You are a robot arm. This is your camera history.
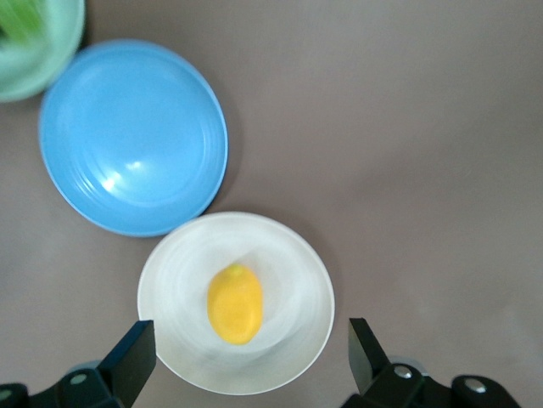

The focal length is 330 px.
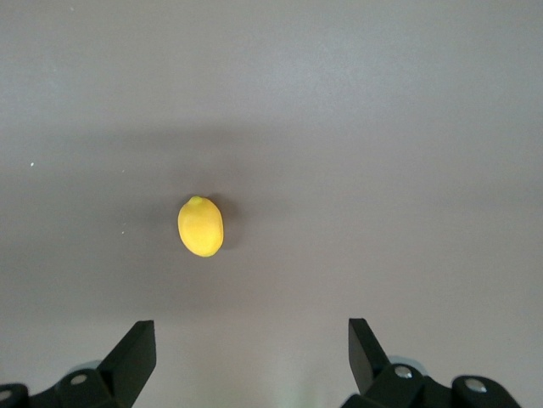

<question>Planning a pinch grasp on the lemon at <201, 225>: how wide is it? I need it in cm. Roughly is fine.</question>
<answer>roughly 6 centimeters</answer>
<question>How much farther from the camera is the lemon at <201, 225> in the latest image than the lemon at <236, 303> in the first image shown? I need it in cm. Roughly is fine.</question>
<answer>12 centimeters</answer>
